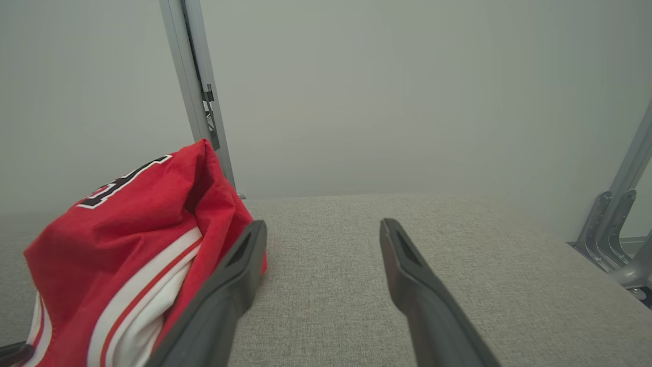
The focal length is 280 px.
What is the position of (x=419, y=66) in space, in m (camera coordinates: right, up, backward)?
(0.189, 0.236, -0.588)

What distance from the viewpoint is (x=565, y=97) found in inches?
23.73

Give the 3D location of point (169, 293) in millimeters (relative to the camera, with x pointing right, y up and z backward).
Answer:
(-96, -67, -165)

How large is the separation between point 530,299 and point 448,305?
0.230 meters

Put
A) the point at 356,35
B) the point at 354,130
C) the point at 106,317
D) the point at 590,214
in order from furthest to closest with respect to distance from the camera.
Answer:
the point at 590,214 → the point at 354,130 → the point at 356,35 → the point at 106,317

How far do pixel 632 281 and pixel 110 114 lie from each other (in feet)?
4.057

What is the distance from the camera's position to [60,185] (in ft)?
2.226

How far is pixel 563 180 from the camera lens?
681mm

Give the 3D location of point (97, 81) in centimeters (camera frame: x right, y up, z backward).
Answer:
(-48.1, 21.5, -58.1)

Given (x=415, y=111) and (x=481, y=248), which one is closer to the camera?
(x=481, y=248)

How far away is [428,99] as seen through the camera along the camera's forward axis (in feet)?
2.015

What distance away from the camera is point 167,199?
0.181 m

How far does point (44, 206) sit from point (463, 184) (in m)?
1.080

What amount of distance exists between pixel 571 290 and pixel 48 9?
91.7 centimetres

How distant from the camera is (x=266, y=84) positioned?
0.607m

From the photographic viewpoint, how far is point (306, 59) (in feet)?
1.926

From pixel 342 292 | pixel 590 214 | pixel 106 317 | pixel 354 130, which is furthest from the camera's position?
pixel 590 214

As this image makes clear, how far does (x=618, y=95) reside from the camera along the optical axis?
0.595m

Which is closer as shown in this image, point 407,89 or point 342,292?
point 342,292

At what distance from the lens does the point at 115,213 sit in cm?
16.0

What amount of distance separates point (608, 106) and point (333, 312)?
0.768 m

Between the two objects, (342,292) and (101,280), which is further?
(342,292)

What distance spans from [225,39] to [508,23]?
550 millimetres
